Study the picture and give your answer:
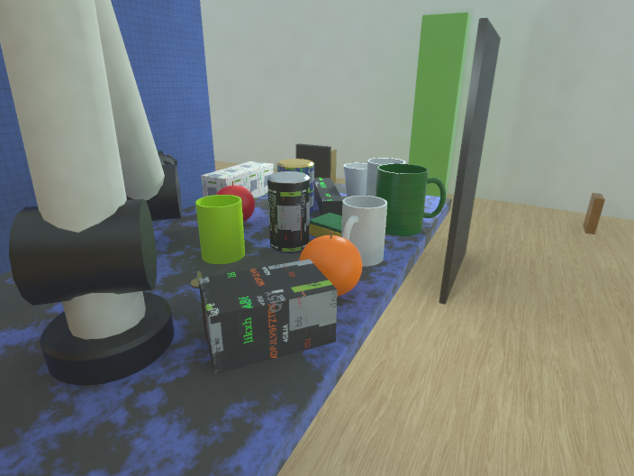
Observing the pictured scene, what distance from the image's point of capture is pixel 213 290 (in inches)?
14.87

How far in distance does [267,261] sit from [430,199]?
489mm

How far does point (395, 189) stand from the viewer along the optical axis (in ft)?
2.16

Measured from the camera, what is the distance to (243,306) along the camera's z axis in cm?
35.1

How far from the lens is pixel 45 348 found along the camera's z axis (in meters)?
0.35

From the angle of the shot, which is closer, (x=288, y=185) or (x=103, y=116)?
(x=103, y=116)

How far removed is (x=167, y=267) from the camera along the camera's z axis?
568mm

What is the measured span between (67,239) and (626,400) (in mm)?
1737

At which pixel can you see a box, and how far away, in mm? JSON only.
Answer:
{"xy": [327, 196], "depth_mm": 794}

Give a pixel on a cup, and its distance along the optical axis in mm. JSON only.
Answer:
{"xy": [356, 178], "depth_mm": 865}

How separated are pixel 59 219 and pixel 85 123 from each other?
82 millimetres

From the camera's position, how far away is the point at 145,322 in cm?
38.0

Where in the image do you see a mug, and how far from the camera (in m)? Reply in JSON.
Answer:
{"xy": [221, 228], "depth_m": 0.557}

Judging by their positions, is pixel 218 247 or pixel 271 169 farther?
pixel 271 169

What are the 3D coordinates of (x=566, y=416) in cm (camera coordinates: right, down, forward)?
(83.1, 59.4, 126.6)

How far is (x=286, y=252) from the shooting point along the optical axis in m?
0.61

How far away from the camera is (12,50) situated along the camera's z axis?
0.909 feet

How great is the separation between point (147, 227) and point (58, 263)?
8.0cm

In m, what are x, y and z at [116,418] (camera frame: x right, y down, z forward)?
(-0.164, 0.148, 0.316)
